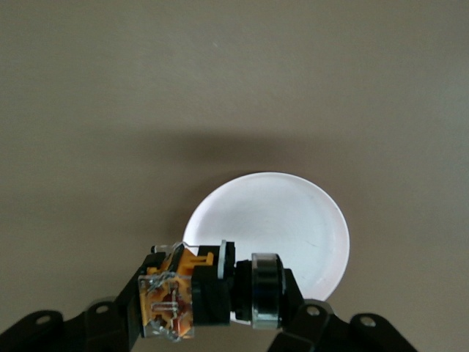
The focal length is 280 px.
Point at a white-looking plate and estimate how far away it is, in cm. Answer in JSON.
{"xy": [277, 213], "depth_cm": 31.6}
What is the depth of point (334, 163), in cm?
30.8
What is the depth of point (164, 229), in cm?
31.8
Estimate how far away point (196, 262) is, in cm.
14.0
